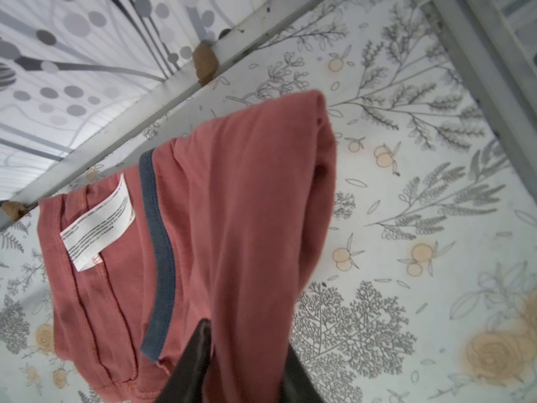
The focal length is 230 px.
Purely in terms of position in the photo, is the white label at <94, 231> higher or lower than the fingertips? higher
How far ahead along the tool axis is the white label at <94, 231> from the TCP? approx. 9.8 cm
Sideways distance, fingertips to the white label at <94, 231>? 12.4 cm to the left
